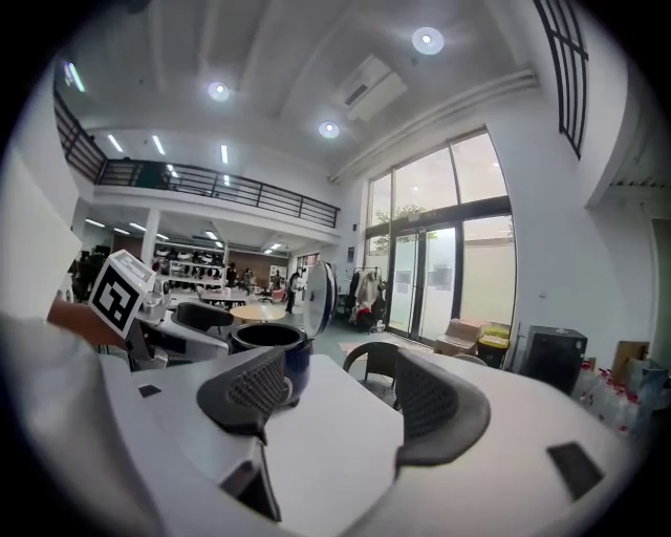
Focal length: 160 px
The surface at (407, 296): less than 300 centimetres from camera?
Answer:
no
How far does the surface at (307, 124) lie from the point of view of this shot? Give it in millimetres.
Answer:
Roughly 4788 millimetres.
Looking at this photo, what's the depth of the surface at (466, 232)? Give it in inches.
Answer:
Around 132.8 inches.
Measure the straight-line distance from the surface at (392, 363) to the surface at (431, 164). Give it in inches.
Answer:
That's roughly 228.4 inches.
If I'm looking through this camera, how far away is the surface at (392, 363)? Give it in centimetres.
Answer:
Around 148.4 centimetres.
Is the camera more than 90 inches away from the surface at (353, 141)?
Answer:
yes
